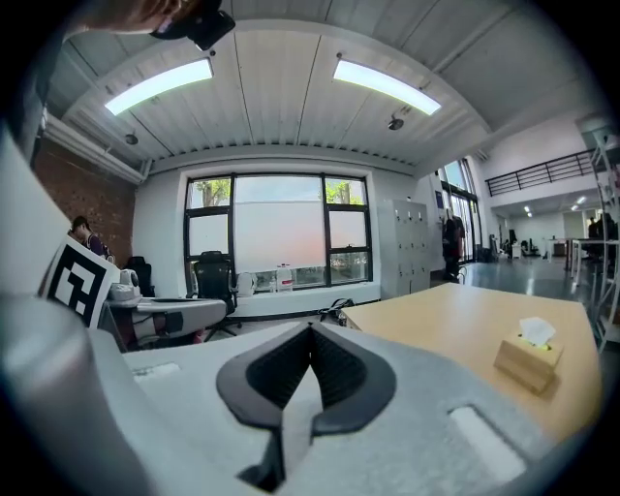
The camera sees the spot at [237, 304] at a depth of 2.04 m.
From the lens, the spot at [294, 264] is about 2.47 m away.
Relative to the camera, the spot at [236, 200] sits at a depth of 2.29 m.
